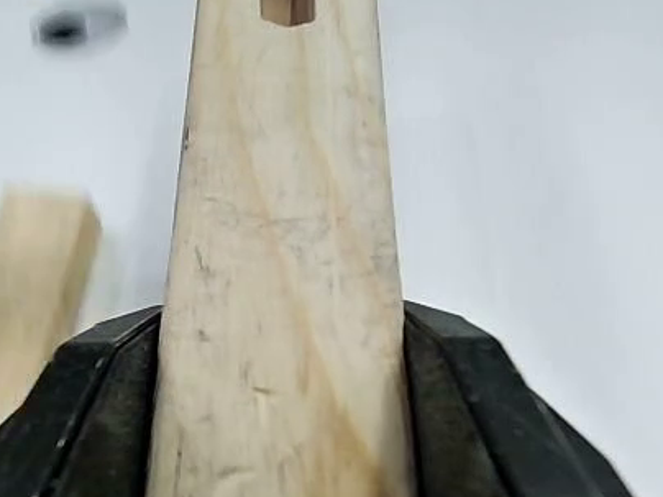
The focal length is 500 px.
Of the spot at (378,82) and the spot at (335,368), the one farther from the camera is the spot at (378,82).
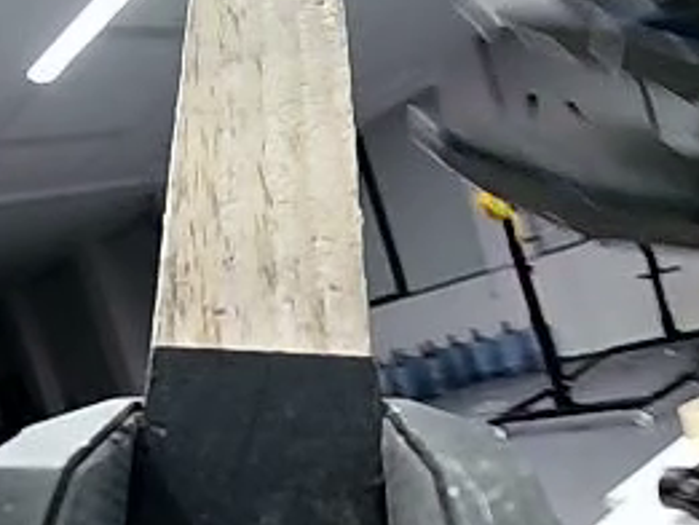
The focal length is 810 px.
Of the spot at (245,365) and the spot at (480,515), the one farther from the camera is the spot at (245,365).
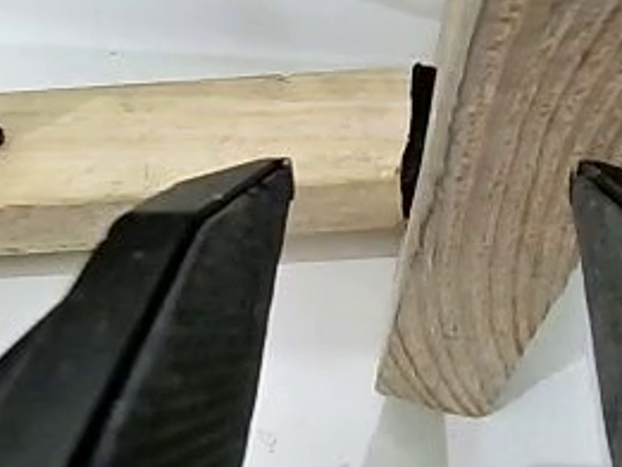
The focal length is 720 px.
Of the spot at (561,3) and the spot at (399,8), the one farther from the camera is the spot at (399,8).
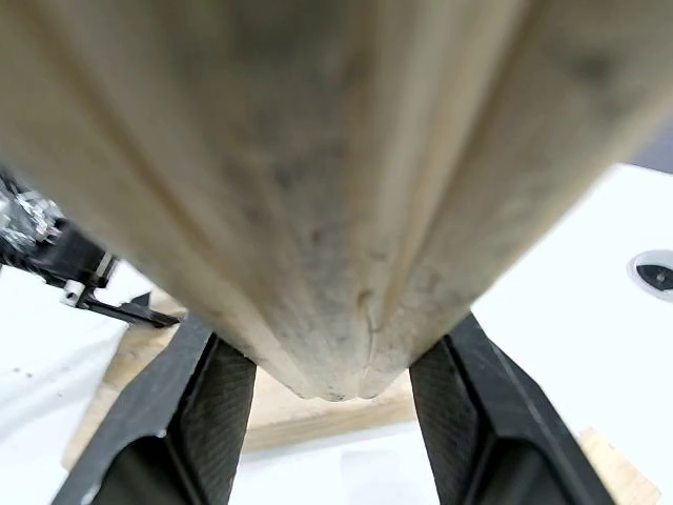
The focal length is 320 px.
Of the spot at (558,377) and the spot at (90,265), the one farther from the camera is the spot at (90,265).
